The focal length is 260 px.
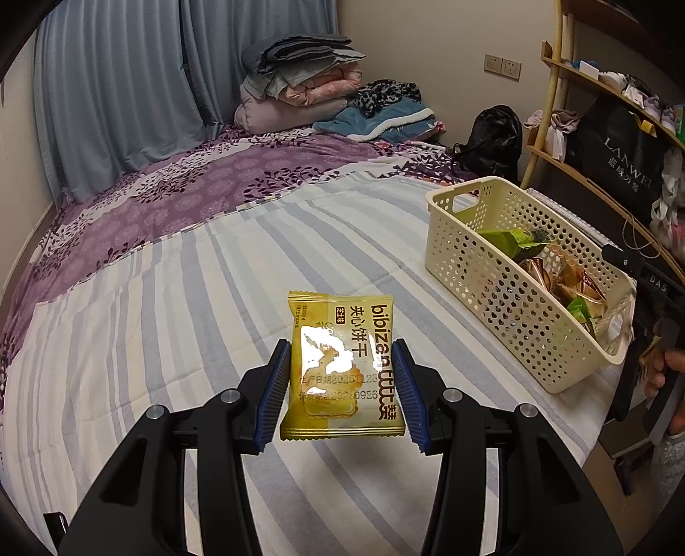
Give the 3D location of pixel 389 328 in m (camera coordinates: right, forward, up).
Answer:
(0.023, 0.121, -0.023)

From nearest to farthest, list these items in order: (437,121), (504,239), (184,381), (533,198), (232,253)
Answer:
(184,381) → (504,239) → (533,198) → (232,253) → (437,121)

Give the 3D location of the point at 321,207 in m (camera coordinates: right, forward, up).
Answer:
(-0.035, 0.507, 0.145)

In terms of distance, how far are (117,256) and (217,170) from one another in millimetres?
504

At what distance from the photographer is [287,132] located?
3.707ft

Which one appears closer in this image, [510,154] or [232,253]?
[232,253]

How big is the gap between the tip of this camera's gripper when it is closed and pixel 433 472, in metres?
0.158

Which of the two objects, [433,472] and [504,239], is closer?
[433,472]

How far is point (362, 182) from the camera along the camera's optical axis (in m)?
0.731

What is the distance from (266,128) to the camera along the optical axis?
112.1 centimetres

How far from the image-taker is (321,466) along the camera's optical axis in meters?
0.185

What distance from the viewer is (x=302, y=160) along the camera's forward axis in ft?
2.888

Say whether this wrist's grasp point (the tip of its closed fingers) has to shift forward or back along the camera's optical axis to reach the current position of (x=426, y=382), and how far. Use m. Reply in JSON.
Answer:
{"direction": "back", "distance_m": 0.046}

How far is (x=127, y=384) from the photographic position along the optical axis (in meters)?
0.226

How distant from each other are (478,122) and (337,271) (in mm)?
947

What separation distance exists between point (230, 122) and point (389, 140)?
92.4cm

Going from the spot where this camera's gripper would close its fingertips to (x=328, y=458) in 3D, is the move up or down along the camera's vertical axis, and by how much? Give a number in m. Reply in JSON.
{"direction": "down", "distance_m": 0.119}

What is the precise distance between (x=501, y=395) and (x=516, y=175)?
0.895 metres

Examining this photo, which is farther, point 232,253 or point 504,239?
point 232,253

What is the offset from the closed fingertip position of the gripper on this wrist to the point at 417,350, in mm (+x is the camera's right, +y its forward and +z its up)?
(82, 132, -39)

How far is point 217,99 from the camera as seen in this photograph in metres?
1.074

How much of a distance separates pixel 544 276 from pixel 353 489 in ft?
0.984

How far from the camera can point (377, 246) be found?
1.266ft

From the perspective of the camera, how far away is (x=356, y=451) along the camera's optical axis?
0.635ft

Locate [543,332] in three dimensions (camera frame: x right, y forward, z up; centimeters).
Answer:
(20.0, 19.7, -5.1)

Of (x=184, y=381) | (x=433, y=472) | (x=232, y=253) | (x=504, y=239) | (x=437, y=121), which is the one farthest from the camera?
(x=437, y=121)

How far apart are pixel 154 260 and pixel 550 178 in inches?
52.66
